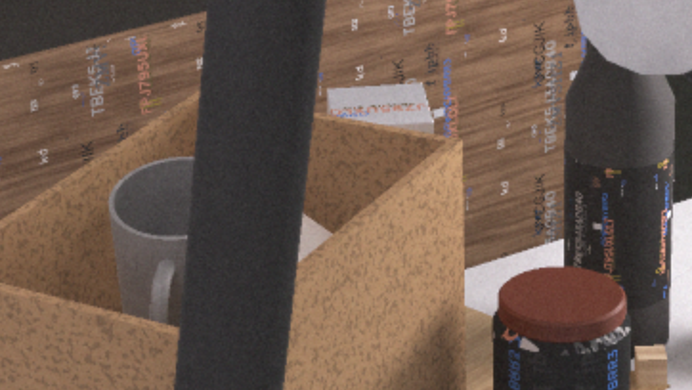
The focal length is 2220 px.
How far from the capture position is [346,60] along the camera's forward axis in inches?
80.51

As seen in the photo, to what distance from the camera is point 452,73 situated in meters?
2.12

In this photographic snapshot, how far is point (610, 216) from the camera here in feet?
5.13

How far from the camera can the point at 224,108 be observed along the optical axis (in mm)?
1044

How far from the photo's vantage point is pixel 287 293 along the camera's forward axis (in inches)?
43.24
